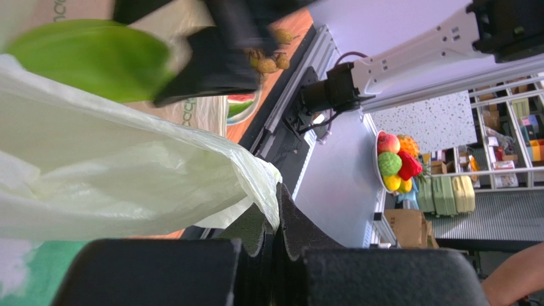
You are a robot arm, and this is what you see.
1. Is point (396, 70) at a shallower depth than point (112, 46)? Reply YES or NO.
NO.
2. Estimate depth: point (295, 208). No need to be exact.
4 inches or so.
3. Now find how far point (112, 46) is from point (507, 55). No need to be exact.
About 16 inches.
